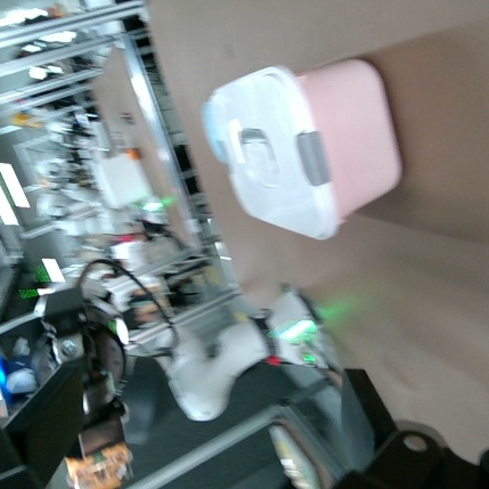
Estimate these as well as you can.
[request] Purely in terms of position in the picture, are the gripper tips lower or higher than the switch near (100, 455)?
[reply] higher
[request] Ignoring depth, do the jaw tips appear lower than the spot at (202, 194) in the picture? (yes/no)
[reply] yes
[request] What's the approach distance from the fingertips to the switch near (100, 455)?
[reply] 17.2 cm
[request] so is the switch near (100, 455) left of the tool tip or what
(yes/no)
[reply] yes
